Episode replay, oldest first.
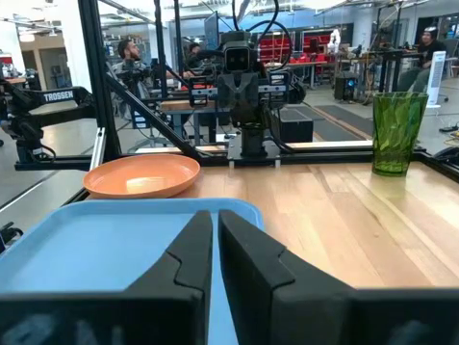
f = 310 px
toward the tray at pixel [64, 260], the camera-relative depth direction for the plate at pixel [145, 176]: closer
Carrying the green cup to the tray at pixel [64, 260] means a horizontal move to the left in the frame.
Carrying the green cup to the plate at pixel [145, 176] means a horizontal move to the left in the frame.
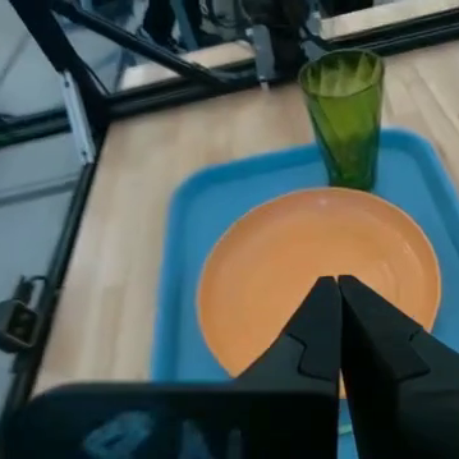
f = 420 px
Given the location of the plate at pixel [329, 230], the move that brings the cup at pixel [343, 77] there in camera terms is 13 millimetres left, 173 millimetres down and 28 millimetres forward.
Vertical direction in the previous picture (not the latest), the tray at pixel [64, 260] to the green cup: up.
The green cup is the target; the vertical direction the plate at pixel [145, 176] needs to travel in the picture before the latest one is up.
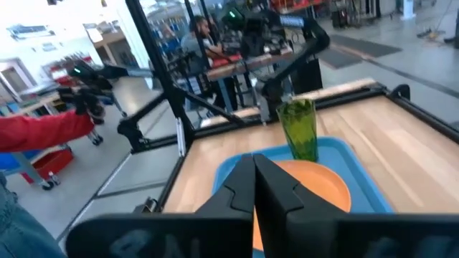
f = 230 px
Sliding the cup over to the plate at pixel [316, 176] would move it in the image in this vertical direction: down.
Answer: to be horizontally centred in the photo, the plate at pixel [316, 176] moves left.
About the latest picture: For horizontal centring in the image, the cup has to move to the left.
